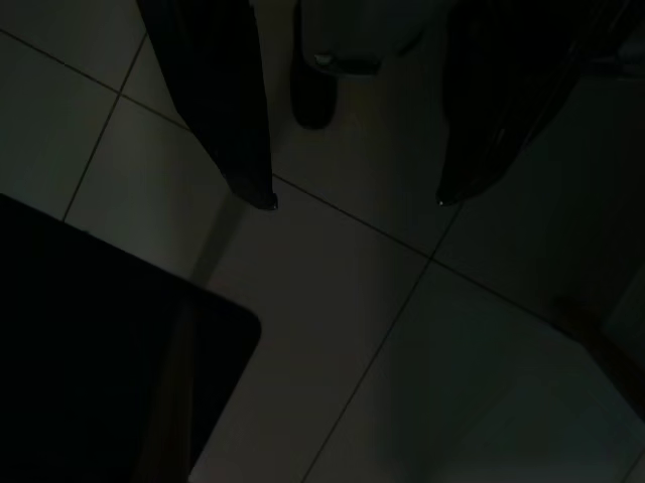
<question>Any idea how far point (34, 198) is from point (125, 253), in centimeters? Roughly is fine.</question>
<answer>roughly 17 centimeters</answer>
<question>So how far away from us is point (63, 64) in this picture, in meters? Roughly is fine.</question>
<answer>Somewhere near 0.63 meters.</answer>
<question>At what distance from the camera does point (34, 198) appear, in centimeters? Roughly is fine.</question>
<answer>About 67 centimeters.</answer>
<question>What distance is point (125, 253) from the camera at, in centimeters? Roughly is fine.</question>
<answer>Close to 69 centimeters.</answer>
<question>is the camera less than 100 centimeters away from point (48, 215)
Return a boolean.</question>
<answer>true</answer>
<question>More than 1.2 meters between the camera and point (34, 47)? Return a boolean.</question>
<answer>false</answer>
